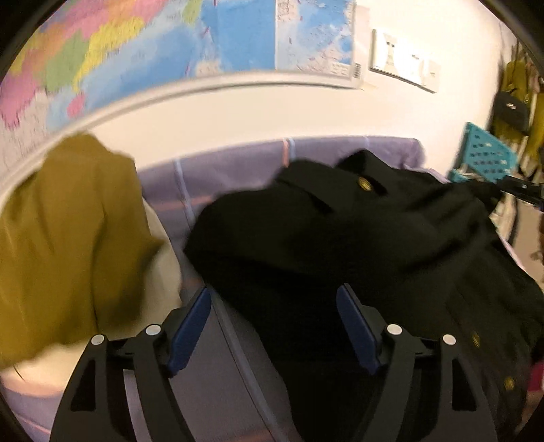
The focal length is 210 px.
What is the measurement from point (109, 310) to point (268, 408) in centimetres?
12.4

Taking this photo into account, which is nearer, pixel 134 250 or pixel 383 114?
pixel 134 250

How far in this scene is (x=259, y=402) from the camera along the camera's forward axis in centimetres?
11.4

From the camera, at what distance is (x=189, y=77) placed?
0.602 feet

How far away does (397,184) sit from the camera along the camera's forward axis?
235 mm

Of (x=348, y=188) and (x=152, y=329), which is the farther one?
(x=348, y=188)

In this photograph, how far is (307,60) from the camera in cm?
21.2

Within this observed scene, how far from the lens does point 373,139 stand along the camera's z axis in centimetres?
34.2

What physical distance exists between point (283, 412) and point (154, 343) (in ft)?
0.37

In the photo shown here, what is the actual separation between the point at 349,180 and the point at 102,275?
0.26 metres

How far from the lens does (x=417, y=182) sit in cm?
24.5

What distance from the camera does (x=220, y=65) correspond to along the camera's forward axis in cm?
18.7

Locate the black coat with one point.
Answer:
[340, 244]

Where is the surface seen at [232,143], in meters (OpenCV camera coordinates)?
(-0.056, -0.127, 0.272)

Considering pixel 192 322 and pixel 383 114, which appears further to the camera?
pixel 383 114

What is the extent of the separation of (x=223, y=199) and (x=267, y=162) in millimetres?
109

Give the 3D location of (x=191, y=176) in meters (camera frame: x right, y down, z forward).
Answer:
(-0.109, -0.077, 0.260)

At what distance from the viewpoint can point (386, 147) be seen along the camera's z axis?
1.177 feet

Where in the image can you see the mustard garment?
(67, 238)
